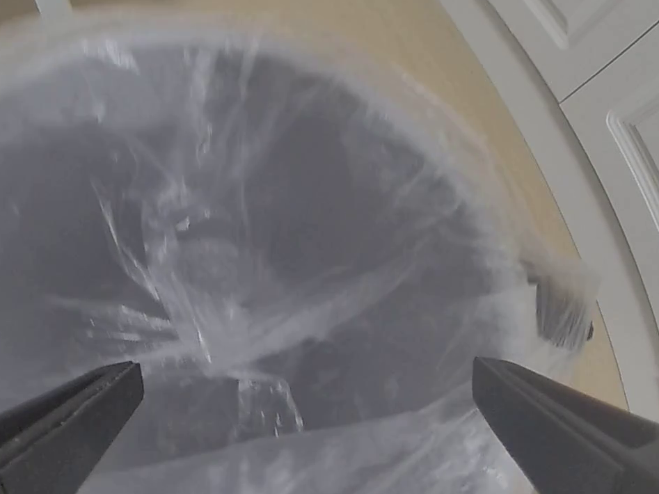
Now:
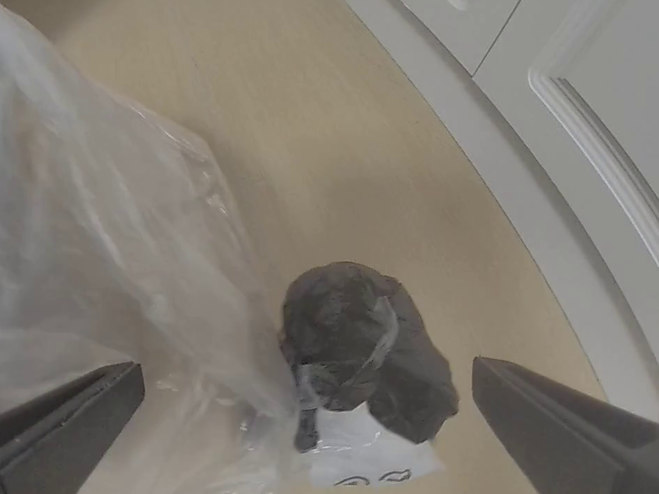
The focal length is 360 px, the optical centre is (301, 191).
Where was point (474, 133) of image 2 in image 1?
[548, 146]
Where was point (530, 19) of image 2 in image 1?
[619, 76]
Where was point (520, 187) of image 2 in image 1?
[578, 196]
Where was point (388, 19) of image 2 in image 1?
[486, 33]
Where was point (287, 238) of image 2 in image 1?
hidden
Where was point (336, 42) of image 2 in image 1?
[437, 44]
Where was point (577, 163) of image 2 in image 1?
[630, 189]
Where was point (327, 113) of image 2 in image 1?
[437, 112]
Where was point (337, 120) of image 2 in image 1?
[445, 119]
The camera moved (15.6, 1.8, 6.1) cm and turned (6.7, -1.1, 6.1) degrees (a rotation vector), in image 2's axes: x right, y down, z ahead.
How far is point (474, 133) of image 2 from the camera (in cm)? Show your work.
Same point in image 1: (548, 146)
Lens distortion: too large to triangulate
Depth by eye ≈ 38.9 cm
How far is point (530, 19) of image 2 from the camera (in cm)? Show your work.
Same point in image 1: (619, 76)
Lens distortion: too large to triangulate
Depth by eye ≈ 26.6 cm
